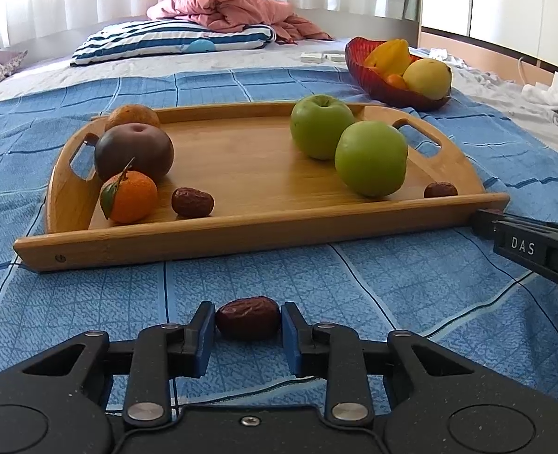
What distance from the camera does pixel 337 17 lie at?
62.11 inches

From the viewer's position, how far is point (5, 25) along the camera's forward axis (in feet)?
3.52

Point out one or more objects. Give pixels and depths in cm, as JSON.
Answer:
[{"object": "tangerine", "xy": [130, 196], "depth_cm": 21.2}, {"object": "red date", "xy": [248, 317], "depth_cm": 14.8}, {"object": "blue checked bedspread", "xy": [18, 306], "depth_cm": 15.7}, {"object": "dark round fruit", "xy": [134, 152], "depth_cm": 23.8}]

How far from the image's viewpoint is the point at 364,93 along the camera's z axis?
1.896ft

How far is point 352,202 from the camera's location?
0.26 metres

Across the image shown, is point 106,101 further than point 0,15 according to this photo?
No

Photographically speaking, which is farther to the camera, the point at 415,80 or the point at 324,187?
the point at 415,80

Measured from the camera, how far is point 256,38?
1046 millimetres

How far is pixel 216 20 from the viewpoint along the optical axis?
100.8 centimetres

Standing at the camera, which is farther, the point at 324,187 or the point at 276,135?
the point at 276,135

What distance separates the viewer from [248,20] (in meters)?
1.05

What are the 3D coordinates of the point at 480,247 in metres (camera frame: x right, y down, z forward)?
(0.153, 0.015, 0.233)

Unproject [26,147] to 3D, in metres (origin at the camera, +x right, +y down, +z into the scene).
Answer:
(-0.310, -0.100, 0.340)

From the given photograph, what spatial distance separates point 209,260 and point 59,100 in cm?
52.7

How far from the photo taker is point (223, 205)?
0.822 ft

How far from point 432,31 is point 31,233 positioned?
185.3 centimetres

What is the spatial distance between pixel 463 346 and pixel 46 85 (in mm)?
1007

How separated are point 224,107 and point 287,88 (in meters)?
0.21
